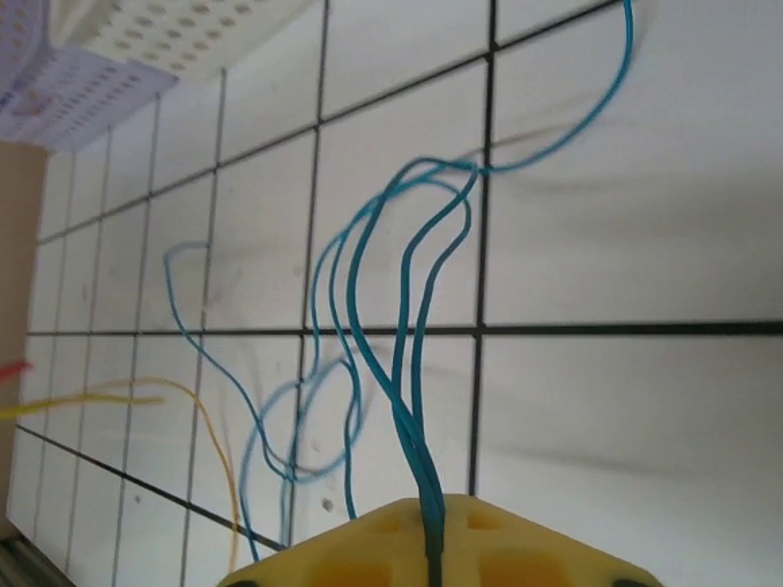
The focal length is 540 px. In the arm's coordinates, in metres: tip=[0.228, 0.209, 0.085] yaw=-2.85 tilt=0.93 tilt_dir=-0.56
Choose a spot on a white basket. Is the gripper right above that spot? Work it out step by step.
White basket: pixel (191, 39)
Where the gripper would land: (612, 488)
Error right in the picture ≈ -0.199 m
Error up in the picture ≈ 0.229 m
Picture right, in the arm's axes = (cos(yaw), sin(yaw)) = (cos(-2.85), sin(-2.85)) = (-0.958, -0.287)
Picture up, in the arm's axes = (-sin(yaw), cos(yaw)) = (0.287, -0.958)
Move = error right * picture right + error up * picture up = -0.199 * (-0.958, -0.287) + 0.229 * (0.287, -0.958) = (0.256, -0.162) m
Target = tip + move = (0.228, 0.209) + (0.256, -0.162) = (0.484, 0.047) m
Length of the move = sqrt(0.256^2 + (-0.162)^2) = 0.303 m
Lined up (within 0.02 m)? 0.303 >= 0.02, so no
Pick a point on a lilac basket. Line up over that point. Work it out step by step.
Lilac basket: pixel (70, 93)
Where the gripper would land: (612, 488)
Error right in the picture ≈ -0.356 m
Error up in the picture ≈ 0.261 m
Picture right, in the arm's axes = (cos(yaw), sin(yaw)) = (cos(-2.85), sin(-2.85)) = (-0.958, -0.287)
Picture up, in the arm's axes = (-sin(yaw), cos(yaw)) = (0.287, -0.958)
Move = error right * picture right + error up * picture up = -0.356 * (-0.958, -0.287) + 0.261 * (0.287, -0.958) = (0.416, -0.148) m
Target = tip + move = (0.228, 0.209) + (0.416, -0.148) = (0.644, 0.061) m
Length of the move = sqrt(0.416^2 + (-0.148)^2) = 0.442 m
Lined up before moving (within 0.02 m)? 0.442 >= 0.02, so no
